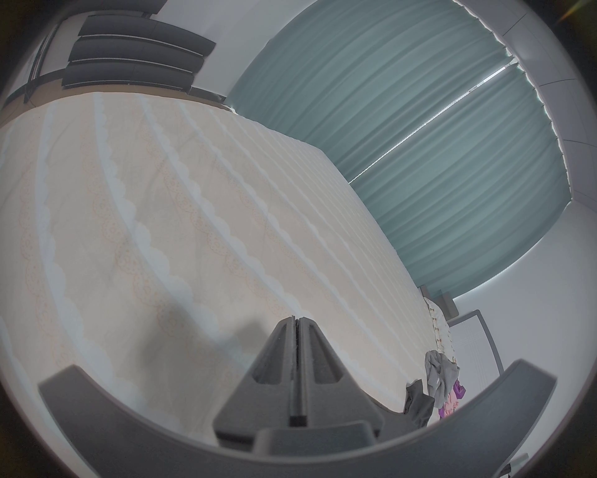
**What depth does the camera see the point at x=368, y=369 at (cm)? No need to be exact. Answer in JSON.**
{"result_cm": 21}

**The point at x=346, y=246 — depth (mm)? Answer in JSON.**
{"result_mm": 391}

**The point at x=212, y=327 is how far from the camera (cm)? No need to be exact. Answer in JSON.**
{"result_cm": 11}

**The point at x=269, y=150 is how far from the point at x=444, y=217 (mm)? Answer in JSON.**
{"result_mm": 1569}

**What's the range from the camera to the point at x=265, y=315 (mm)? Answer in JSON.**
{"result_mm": 149}

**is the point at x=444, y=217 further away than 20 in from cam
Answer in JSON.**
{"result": true}

